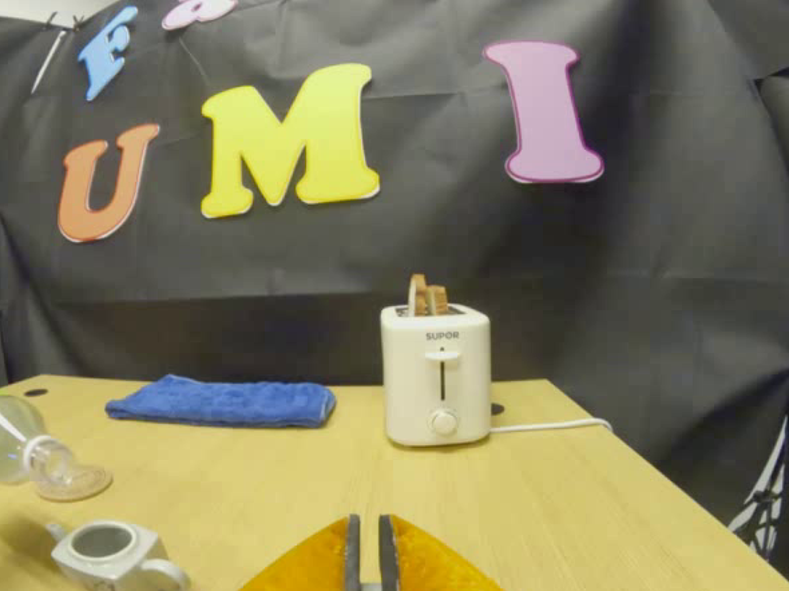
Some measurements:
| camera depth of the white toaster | 44.8 centimetres |
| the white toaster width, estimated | 11.9 centimetres |
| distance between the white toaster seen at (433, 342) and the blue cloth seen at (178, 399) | 41.2 centimetres |
